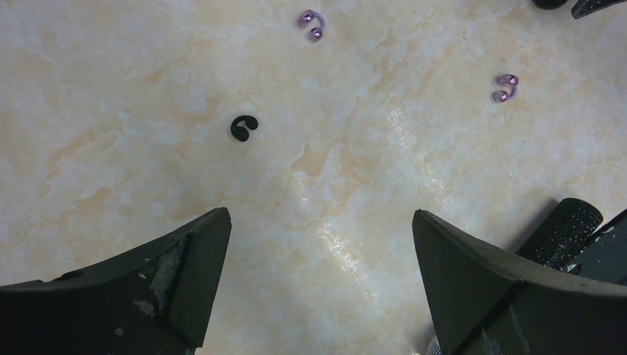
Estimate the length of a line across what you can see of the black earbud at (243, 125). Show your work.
Actual size ≈ 2.7 cm
Opposite edges: (234, 137), (252, 116)
Apparent size = √((252 - 234)² + (137 - 116)²) = 28 px
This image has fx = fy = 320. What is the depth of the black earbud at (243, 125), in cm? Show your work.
Distance = focal length · actual size / apparent size = 320 · 2.7 / 28 = 30.9 cm
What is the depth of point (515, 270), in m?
0.080
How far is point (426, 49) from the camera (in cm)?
33.4
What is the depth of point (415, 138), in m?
0.333
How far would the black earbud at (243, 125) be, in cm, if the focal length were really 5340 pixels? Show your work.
Distance = focal length · actual size / apparent size = 5340 · 2.7 / 28 = 514.9 cm
